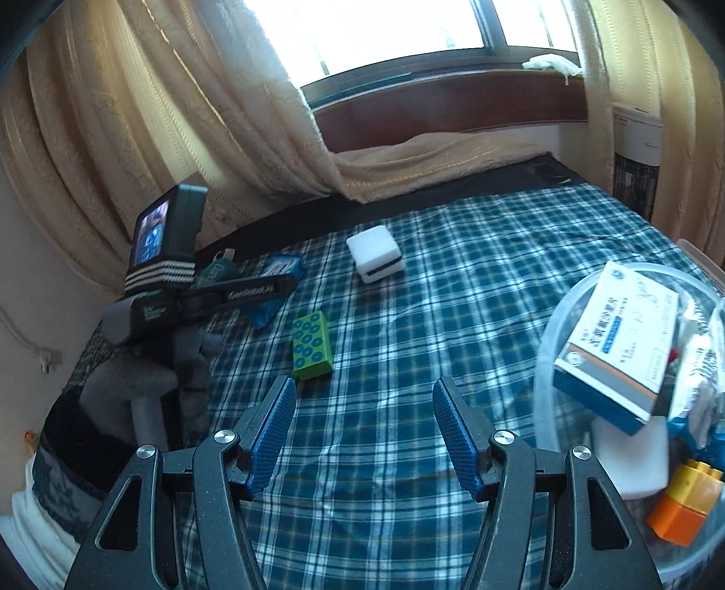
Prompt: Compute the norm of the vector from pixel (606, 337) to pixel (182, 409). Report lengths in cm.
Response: 28.1

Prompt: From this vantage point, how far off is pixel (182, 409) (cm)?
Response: 17.0

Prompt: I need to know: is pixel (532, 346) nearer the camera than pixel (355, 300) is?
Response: yes

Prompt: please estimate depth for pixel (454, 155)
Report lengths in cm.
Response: 41.0

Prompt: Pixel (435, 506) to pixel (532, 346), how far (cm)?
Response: 12.7

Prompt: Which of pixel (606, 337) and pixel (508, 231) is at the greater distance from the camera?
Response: pixel (508, 231)

